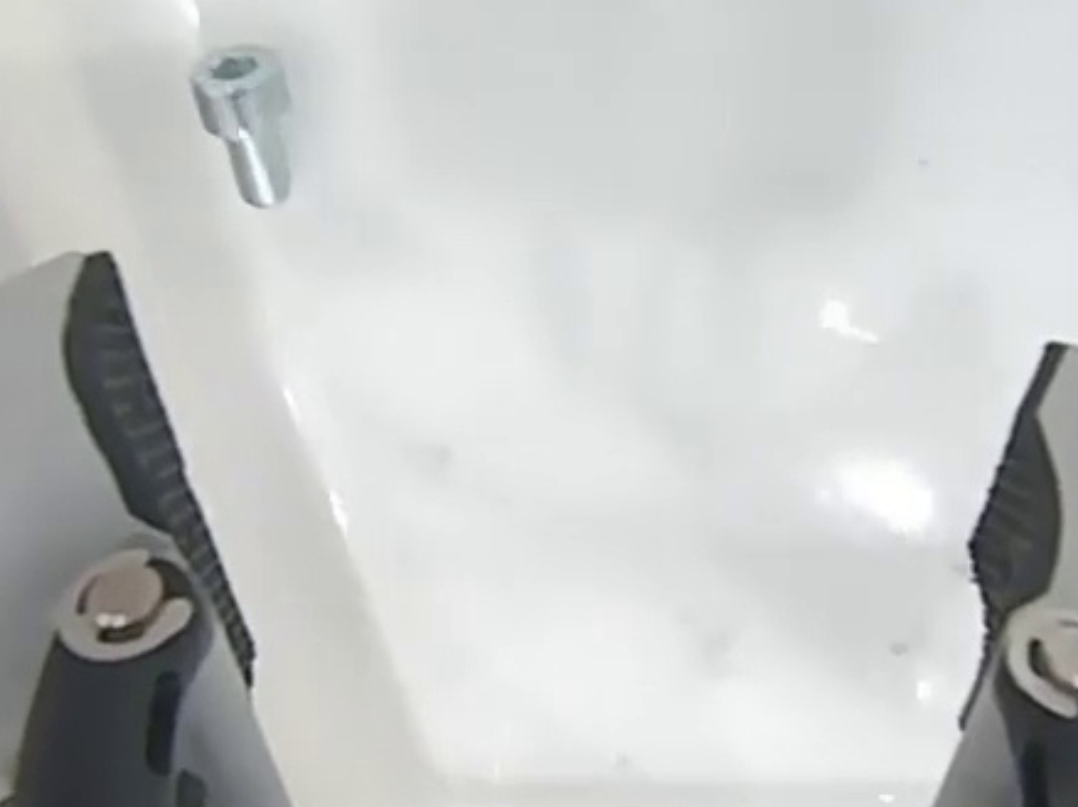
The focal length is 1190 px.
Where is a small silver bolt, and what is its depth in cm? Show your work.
Location: (247, 121)
Endpoints: (231, 47), (267, 208)
Span in the image = √((267 - 231)² + (208 - 47)²) = 165 px
Real span ≈ 2.3 cm
Depth = focal length × real span / span in the image = 1190 × 2.3 / 165 = 16.6 cm
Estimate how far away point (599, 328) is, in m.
0.182
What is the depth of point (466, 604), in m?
0.219
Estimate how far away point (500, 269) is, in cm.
17.9
